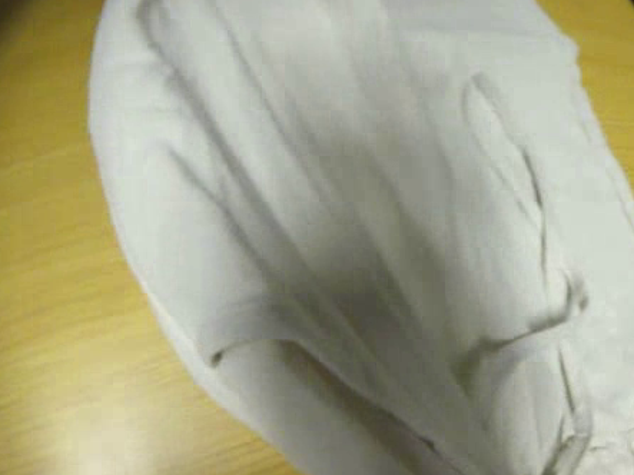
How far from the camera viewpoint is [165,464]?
0.163 meters

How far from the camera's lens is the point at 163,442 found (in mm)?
166

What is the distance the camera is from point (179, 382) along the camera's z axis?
0.176 metres

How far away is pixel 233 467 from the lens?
0.549 feet

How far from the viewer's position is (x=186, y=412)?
17.2cm

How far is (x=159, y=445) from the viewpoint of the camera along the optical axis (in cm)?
16.5

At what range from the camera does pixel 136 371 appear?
6.84 inches
